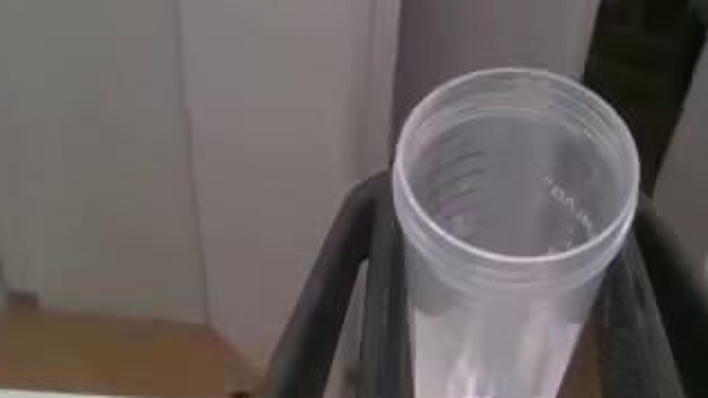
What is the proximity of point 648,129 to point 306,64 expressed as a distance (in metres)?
1.632

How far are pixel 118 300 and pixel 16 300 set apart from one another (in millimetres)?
223

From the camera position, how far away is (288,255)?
1.161 m

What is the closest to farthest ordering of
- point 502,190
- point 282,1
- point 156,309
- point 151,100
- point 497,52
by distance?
point 502,190 < point 282,1 < point 497,52 < point 151,100 < point 156,309

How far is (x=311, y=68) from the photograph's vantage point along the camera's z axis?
3.060 feet

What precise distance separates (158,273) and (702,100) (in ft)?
3.555

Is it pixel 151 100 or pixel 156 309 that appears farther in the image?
pixel 156 309

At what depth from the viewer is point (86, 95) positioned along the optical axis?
1237mm

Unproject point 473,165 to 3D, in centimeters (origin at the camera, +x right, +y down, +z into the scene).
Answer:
(2.1, -0.6, 12.7)

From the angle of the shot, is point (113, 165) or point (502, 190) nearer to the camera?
point (502, 190)

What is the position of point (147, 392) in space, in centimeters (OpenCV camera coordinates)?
(-37.8, 36.0, 138.6)

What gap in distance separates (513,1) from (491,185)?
889 mm

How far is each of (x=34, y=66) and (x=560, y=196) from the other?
1.233 metres

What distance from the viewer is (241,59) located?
1.049m

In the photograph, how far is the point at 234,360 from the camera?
4.753ft

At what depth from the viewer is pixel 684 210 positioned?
4.759 ft

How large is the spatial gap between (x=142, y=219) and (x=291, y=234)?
372mm

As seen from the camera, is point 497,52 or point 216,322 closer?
point 497,52

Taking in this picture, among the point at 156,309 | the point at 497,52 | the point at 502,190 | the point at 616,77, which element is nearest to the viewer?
the point at 502,190

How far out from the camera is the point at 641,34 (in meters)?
2.658

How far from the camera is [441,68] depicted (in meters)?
1.059

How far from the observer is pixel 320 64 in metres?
0.916

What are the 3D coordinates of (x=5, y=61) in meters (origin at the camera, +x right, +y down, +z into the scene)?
(-0.542, -0.214, 1.223)
